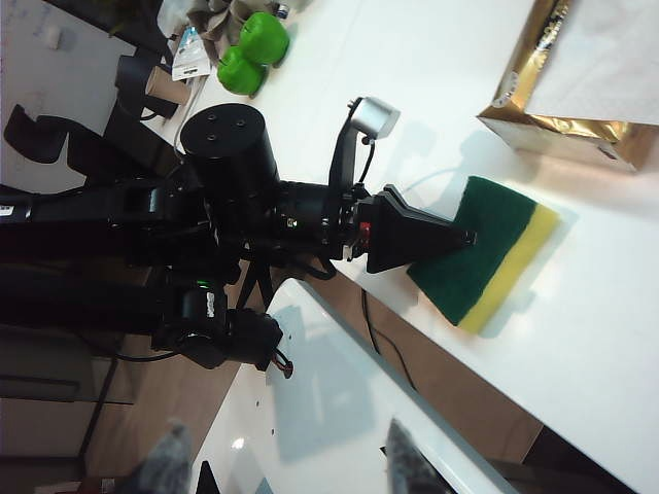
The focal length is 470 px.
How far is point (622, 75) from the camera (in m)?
0.256
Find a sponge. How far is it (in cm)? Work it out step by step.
Location: (498, 256)
Endpoints: (440, 310), (519, 192)
Size in the image = sqrt((519 - 440)^2 + (310 - 192)^2) = 142 px
Actual size ≈ 10.2 cm
Distance = focal length * actual size / size in the image = 470 * 10.2 / 142 = 33.8 cm
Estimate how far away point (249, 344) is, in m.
0.545
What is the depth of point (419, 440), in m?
0.371
